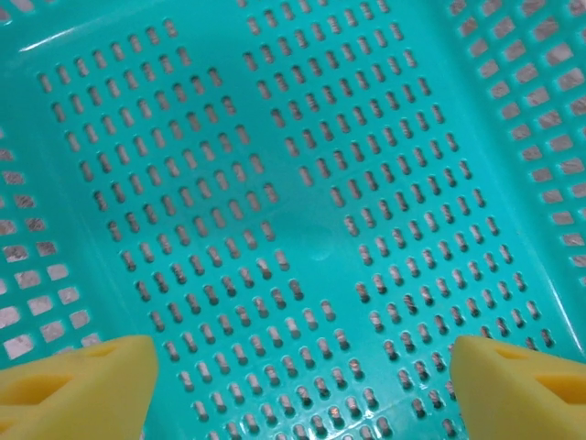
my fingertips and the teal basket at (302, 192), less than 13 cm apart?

yep

